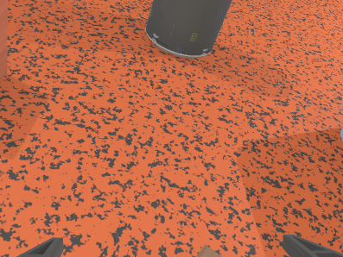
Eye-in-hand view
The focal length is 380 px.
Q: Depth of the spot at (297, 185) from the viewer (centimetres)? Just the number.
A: 25.6
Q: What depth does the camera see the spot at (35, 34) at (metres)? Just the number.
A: 0.302
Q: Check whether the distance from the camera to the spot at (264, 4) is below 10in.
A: Nope.
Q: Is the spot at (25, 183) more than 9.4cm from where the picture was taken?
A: Yep.
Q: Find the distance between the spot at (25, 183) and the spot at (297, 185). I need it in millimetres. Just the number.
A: 171
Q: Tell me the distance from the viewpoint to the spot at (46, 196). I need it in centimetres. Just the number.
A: 18.9
